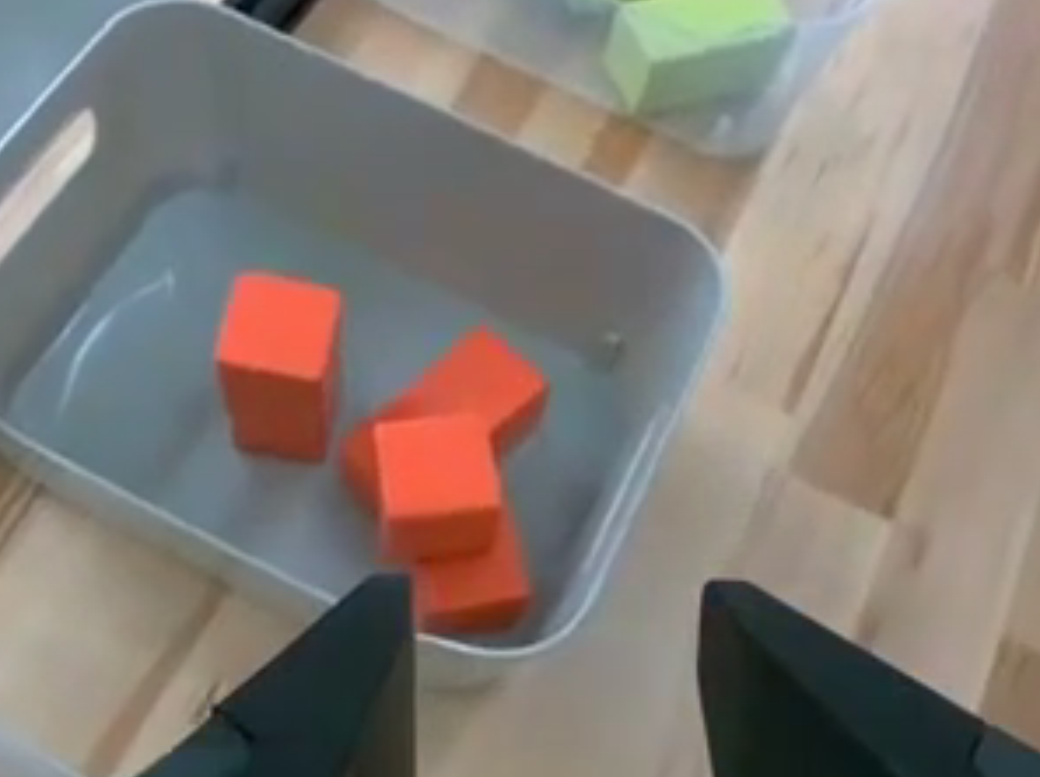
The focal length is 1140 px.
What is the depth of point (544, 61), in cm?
42.5
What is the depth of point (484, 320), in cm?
38.3
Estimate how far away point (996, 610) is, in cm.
36.3
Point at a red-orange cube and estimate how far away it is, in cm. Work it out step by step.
Pixel: (274, 341)
Opposite edges: (217, 364), (336, 370)
Span in the image = sqrt((336 - 217)^2 + (370 - 364)^2) = 119 px
True span ≈ 3.2 cm
Depth = focal length * true span / span in the image = 1140 * 3.2 / 119 = 30.7 cm
